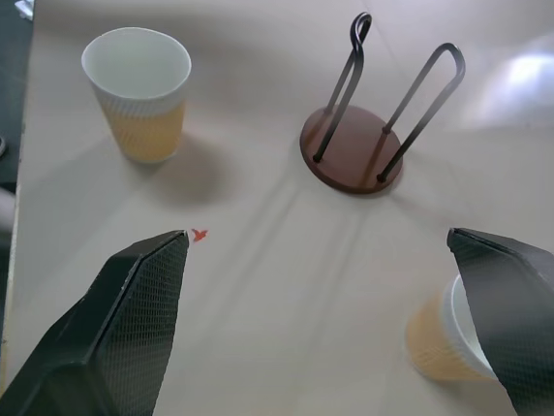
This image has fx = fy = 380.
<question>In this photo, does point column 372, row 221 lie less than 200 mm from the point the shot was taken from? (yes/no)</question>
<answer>No</answer>
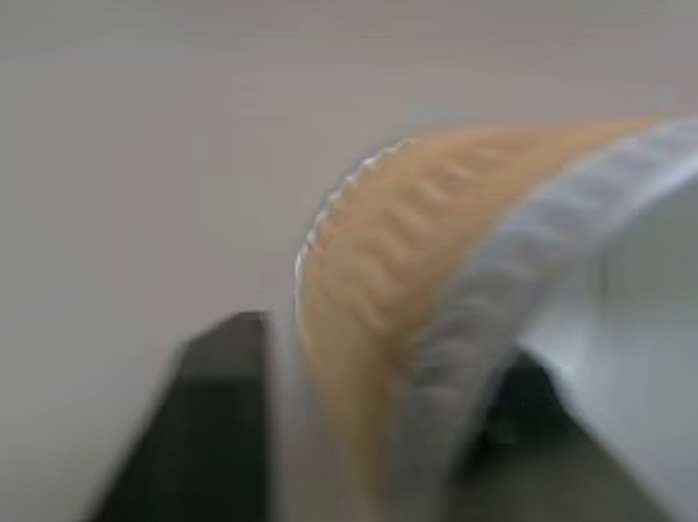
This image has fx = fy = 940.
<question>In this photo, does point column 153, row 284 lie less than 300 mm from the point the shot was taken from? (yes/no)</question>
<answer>Yes</answer>
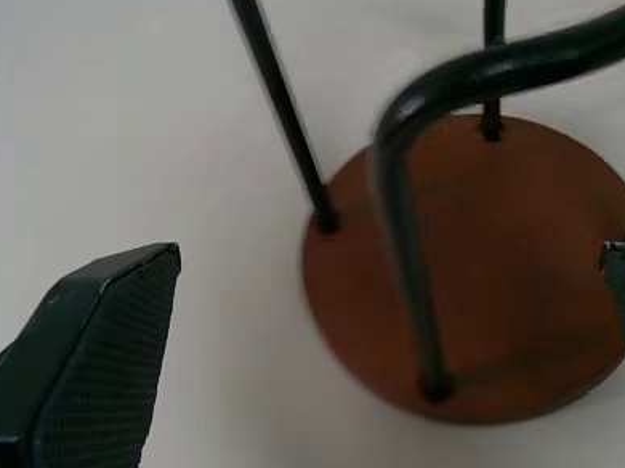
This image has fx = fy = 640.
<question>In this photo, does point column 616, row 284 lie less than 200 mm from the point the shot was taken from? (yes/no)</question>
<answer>Yes</answer>
